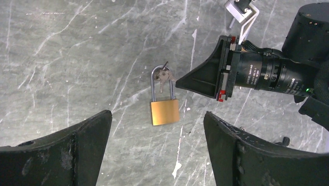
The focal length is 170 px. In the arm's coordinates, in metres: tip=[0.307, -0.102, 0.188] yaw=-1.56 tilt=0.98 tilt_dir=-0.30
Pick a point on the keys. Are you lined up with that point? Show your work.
Keys: pixel (163, 74)
Going straight down, the gripper lands at: (121, 104)
Offset right in the picture ≈ 0.081 m
Offset up in the picture ≈ 0.060 m
Picture right, in the arm's axes = (cos(yaw), sin(yaw)) = (cos(-1.56), sin(-1.56)) = (0.011, -1.000)
Picture up, in the arm's axes = (-sin(yaw), cos(yaw)) = (1.000, 0.011)
Move = offset right · picture right + offset up · picture up = 0.081 · (0.011, -1.000) + 0.060 · (1.000, 0.011) = (0.061, -0.080) m
Target = tip + move = (0.307, -0.102) + (0.061, -0.080) = (0.368, -0.182) m
Length of the move = √(0.061² + (-0.080)²) = 0.101 m
Lined up (within 0.02 m)? 0.101 ≥ 0.02, so no
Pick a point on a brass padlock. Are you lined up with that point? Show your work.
Brass padlock: pixel (165, 111)
Going straight down, the gripper lands at: (121, 104)
Offset right in the picture ≈ 0.082 m
Offset up in the picture ≈ -0.013 m
Picture right, in the arm's axes = (cos(yaw), sin(yaw)) = (cos(-1.56), sin(-1.56)) = (0.011, -1.000)
Picture up, in the arm's axes = (-sin(yaw), cos(yaw)) = (1.000, 0.011)
Move = offset right · picture right + offset up · picture up = 0.082 · (0.011, -1.000) + (-0.013) · (1.000, 0.011) = (-0.012, -0.082) m
Target = tip + move = (0.307, -0.102) + (-0.012, -0.082) = (0.295, -0.184) m
Length of the move = √((-0.012)² + (-0.082)²) = 0.083 m
Lined up (within 0.02 m)? 0.083 ≥ 0.02, so no
